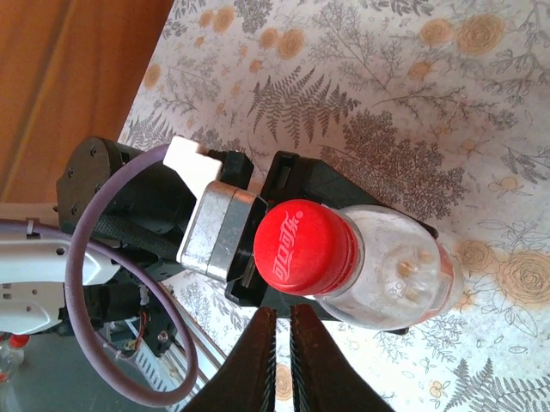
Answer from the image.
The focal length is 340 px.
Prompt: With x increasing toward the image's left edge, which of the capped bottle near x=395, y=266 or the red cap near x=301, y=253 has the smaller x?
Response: the capped bottle

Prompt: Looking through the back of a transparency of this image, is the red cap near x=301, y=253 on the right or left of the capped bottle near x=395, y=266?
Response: right

